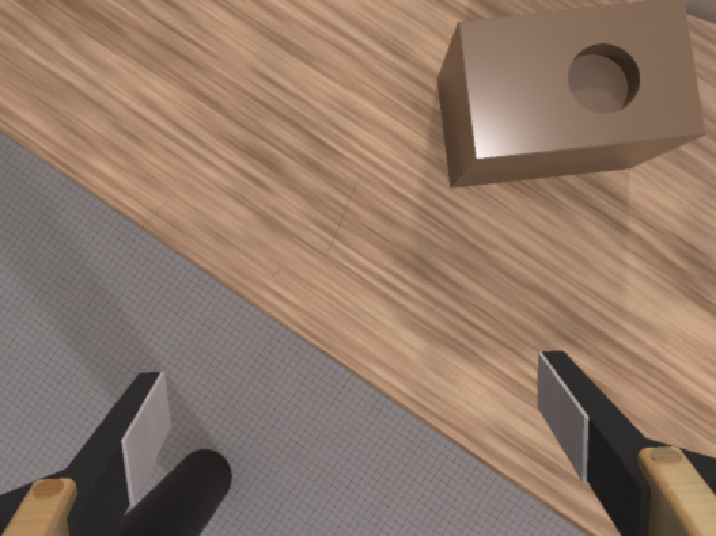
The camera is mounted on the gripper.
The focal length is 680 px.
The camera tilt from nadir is 2 degrees.
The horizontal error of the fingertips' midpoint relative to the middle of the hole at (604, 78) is 13.0 cm.
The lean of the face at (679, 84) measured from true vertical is 90 degrees.
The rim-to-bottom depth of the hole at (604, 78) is 1.1 cm.
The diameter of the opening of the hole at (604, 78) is 2.5 cm.
